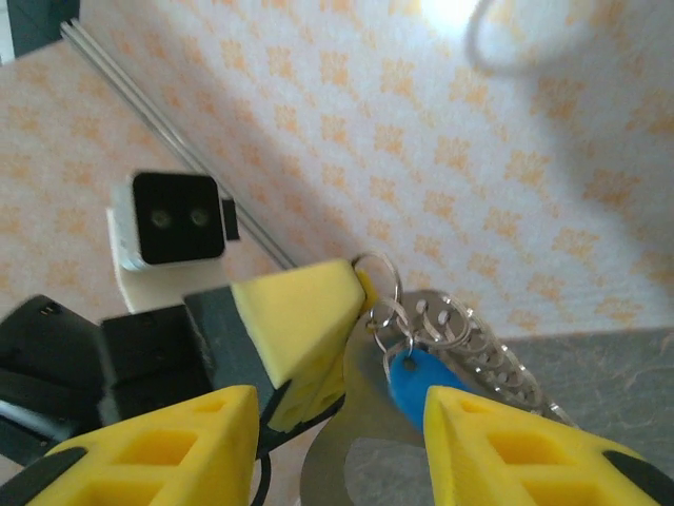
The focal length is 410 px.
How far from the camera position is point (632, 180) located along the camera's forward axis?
1.470ft

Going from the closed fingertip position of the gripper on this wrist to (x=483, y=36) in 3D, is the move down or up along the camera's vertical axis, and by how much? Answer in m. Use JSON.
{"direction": "up", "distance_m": 0.261}

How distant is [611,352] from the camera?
561mm

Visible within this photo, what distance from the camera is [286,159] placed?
73.5cm

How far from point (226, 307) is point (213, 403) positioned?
0.173 feet

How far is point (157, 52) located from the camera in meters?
0.72

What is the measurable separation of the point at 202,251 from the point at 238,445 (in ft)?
0.40

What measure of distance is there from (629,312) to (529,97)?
33.5 cm

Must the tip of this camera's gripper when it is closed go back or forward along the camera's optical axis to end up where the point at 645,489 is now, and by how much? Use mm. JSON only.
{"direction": "back", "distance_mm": 39}

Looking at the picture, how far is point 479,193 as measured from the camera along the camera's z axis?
56.5 centimetres

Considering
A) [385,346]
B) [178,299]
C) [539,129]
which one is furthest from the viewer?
[539,129]

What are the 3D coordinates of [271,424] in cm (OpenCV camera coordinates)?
(-2.3, 5.7, 13.4)

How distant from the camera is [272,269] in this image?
36.36 inches

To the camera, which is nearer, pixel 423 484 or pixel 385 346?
pixel 385 346

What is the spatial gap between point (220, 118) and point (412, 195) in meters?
0.39

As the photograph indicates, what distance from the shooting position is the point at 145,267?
168 mm

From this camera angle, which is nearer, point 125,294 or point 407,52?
point 125,294

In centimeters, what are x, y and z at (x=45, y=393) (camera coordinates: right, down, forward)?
(-14.4, 7.0, 19.8)

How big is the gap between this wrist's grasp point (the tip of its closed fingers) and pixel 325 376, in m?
0.04

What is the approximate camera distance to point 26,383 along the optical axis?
195 millimetres

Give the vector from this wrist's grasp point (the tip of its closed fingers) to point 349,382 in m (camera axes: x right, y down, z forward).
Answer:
(0.002, 0.005, 0.031)

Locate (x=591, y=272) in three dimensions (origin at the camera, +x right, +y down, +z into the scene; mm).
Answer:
(337, 31, 551)

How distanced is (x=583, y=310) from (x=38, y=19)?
11.056ft

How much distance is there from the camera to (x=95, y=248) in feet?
2.42

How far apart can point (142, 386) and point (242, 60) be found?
1.969ft

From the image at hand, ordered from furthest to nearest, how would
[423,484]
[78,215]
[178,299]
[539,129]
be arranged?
[78,215] → [423,484] → [539,129] → [178,299]

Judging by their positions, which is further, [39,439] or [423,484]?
[423,484]
